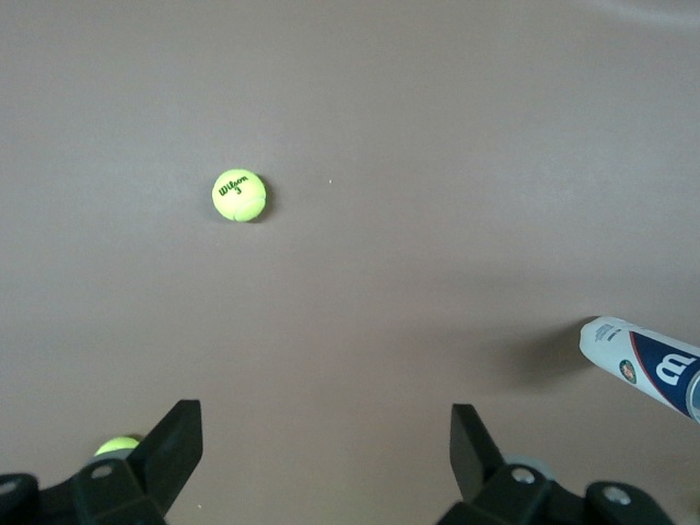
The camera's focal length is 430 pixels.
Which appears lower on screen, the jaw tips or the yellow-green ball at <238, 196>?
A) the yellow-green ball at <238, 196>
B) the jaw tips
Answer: B
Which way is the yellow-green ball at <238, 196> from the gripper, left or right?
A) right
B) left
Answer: B
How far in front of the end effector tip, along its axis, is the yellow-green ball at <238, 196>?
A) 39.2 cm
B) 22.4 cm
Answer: A
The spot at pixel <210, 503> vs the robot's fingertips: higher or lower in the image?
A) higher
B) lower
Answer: B
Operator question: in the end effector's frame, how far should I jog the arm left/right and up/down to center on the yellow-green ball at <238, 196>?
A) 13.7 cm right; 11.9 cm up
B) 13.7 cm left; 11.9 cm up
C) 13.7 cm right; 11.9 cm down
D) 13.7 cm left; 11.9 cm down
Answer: B
